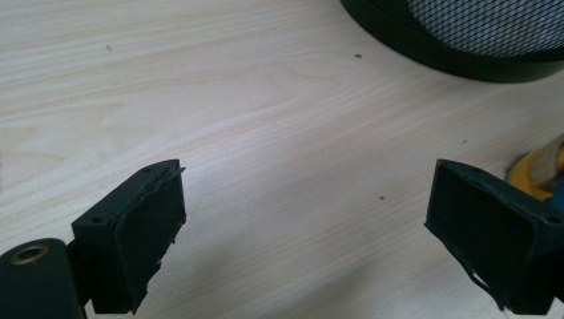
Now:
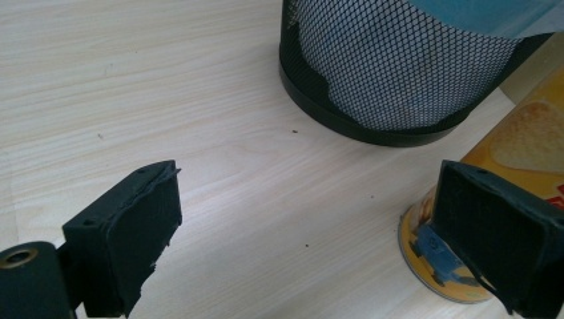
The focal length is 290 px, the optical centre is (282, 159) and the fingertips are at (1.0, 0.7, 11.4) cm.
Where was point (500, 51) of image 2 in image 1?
out of view
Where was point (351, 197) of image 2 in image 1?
[438, 140]
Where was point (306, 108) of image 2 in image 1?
[374, 27]
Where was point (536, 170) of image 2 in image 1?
out of view
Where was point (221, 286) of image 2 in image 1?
[268, 243]
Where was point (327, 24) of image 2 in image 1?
out of view
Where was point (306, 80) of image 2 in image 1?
out of view
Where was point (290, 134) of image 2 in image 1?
[352, 59]
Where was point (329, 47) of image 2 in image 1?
out of view
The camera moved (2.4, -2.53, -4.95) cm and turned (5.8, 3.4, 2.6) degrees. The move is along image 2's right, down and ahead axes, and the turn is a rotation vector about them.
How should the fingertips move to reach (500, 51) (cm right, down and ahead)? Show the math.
In image 1: out of view, so can't triangulate
Estimated depth ≈ 17.2 cm
Right of the camera ≈ 13.1 cm
Down from the camera ≈ -6.5 cm
From the fingertips = (right, down, depth) − fingertips = (13.1, -6.5, 17.2) − (1.0, 0.7, 11.4) = (12.1, -7.2, 5.8) cm
Between the fingers? no
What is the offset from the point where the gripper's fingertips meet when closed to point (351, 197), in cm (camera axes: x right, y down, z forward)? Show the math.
In image 1: (438, 140)
Lens distortion: small
Without the rotation = (438, 140) rotated by (-5.8, -3.4, -2.6) degrees = (416, 163)
Shift in x = 416 − 351 = 65 px
Pixels from centre = 416 − 282 = 134 px
Depth = (focal length × move right − pixels from centre × move ahead) ÷ shift = (290 × 2.4 − 134 × (-4.95)) ÷ 65 = (696 − (-663.3)) ÷ 65 = 1359.3 ÷ 65 = 20.9 cm
Right of the camera = (x − centre x) × depth ÷ focal length = (351 − 282) × 20.9 ÷ 290 = 5.0 cm
Down from the camera = (y − centre y) × depth ÷ focal length = (197 − 159) × 20.9 ÷ 290 = 2.7 cm
From the fingertips = (right, down, depth) − fingertips = (5.0, 2.7, 20.9) − (1.0, 0.7, 11.4) = (4.0, 2.0, 9.5) cm
Between the fingers? no
